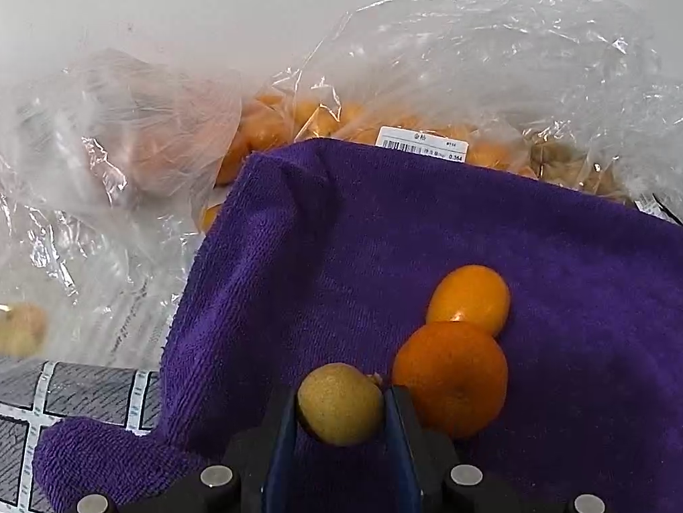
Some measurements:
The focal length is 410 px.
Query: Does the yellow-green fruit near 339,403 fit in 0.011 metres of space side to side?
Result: no
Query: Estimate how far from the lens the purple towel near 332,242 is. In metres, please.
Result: 0.201 metres
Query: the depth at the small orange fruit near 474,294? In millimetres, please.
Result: 152 millimetres
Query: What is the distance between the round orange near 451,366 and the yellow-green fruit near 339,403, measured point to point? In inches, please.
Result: 1.5 inches
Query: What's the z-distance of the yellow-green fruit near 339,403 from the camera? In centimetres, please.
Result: 10.9 centimetres
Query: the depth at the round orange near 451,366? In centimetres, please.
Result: 12.1 centimetres
